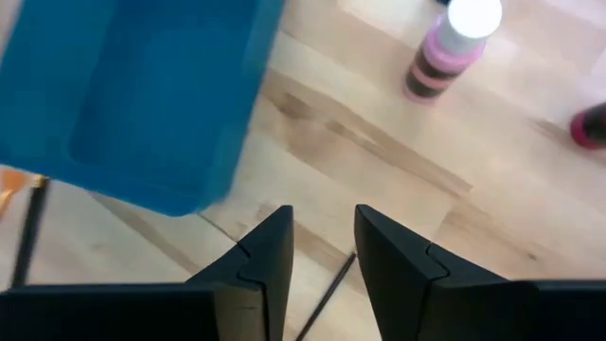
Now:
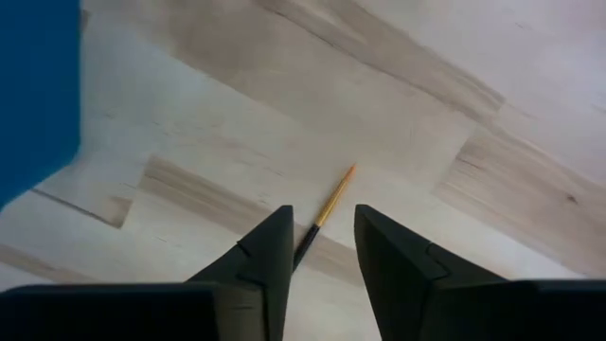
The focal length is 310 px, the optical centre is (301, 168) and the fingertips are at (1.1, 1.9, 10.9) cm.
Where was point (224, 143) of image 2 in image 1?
[307, 199]
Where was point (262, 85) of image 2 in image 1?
[331, 169]
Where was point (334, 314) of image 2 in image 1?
[360, 327]
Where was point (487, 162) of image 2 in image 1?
[466, 225]
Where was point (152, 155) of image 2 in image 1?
[266, 201]
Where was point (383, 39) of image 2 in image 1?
[396, 149]
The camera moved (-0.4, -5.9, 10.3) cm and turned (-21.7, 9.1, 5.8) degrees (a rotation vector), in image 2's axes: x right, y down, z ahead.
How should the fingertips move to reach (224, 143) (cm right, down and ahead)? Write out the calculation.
In image 1: (307, 199)
Lens distortion: small
With the camera's turn undone = (307, 199) rotated by (21.7, -9.1, -5.8) degrees = (253, 81)
Parallax in y = 81 - 143 = -62 px
Pixels from centre = 81 - 168 = -87 px
Depth = (focal length * move down - pixels from centre * move ahead) / parallax = (310 * (-5.9) - (-87) * 10.3) / (-62) = (-1829 - (-896.1)) / (-62) = -932.9 / (-62) = 15.0 cm
Right of the camera = (x - centre x) * depth / focal length = (224 - 301) * 15.0 / 310 = -3.7 cm
Down from the camera = (y - centre y) * depth / focal length = (143 - 168) * 15.0 / 310 = -1.2 cm
From the fingertips = (right, down, depth) - fingertips = (-3.7, -1.2, 15.0) - (1.1, 1.9, 10.9) = (-4.8, -3.1, 4.1) cm
Would closing now pinch that exact spot? no
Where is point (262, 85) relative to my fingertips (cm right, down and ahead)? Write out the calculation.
In image 1: (331, 169)
Lens distortion: small
With the camera's turn undone = (331, 169) rotated by (21.7, -9.1, -5.8) degrees = (275, 45)
Parallax in y = 45 - 85 = -40 px
Pixels from centre = 45 - 168 = -123 px
Depth = (focal length * move down - pixels from centre * move ahead) / parallax = (310 * (-5.9) - (-123) * 10.3) / (-40) = (-1829 - (-1266.9)) / (-40) = -562.1 / (-40) = 14.1 cm
Right of the camera = (x - centre x) * depth / focal length = (262 - 301) * 14.1 / 310 = -1.8 cm
Down from the camera = (y - centre y) * depth / focal length = (85 - 168) * 14.1 / 310 = -3.8 cm
From the fingertips = (right, down, depth) - fingertips = (-1.8, -3.8, 14.1) - (1.1, 1.9, 10.9) = (-2.9, -5.7, 3.2) cm
Would closing now pinch that exact spot? no
